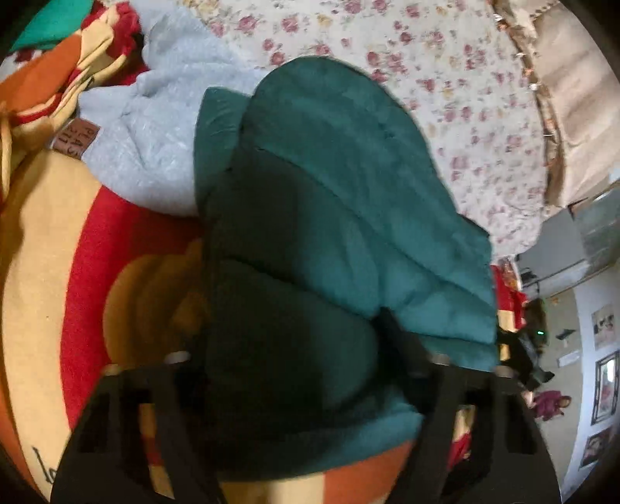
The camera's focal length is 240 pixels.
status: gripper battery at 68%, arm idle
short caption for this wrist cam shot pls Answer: Gripper over clothes on a colourful blanket
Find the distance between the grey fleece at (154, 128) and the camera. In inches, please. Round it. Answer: 5in
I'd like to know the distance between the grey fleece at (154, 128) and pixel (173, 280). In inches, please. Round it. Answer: 5in
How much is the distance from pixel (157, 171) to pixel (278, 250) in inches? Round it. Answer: 4in
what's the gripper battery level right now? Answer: The gripper battery is at 68%.
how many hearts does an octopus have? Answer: An octopus has three hearts.
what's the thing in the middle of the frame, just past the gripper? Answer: a quilted, padded fabric item
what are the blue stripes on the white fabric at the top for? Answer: The white fabric at the top doesn't have blue stripes, it has a pink and red floral print.
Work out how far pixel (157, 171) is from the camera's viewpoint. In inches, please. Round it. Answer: 5in
